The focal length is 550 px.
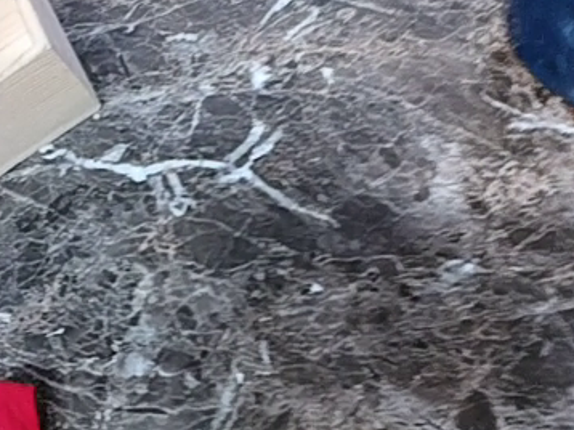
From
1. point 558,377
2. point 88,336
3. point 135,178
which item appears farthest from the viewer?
point 135,178

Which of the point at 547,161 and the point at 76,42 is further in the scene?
the point at 76,42

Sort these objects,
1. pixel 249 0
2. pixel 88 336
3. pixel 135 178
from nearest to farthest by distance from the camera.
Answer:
pixel 88 336
pixel 135 178
pixel 249 0

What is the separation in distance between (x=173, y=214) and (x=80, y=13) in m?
0.137

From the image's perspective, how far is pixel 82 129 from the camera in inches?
9.73

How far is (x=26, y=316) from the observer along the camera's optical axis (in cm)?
21.8

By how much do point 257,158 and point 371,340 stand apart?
89mm

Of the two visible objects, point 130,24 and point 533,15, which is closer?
point 533,15

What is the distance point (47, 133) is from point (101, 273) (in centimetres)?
7.6

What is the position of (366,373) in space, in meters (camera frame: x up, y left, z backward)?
(-0.058, -0.030, -0.197)

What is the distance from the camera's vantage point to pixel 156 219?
0.227 metres

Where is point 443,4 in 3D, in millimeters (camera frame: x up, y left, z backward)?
(102, -78, -249)

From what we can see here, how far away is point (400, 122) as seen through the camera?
0.230 m

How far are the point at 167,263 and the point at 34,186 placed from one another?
0.264ft

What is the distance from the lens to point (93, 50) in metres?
0.263

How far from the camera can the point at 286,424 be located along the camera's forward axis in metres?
0.193

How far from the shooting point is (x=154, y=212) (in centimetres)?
22.8

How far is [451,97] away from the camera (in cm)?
23.1

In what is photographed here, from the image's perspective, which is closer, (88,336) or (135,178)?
(88,336)

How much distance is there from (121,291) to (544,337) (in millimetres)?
171

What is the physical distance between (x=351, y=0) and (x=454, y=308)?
0.495 ft

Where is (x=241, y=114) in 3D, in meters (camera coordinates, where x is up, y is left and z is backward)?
(0.044, 0.020, -0.239)

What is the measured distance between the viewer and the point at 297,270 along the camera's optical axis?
0.699ft
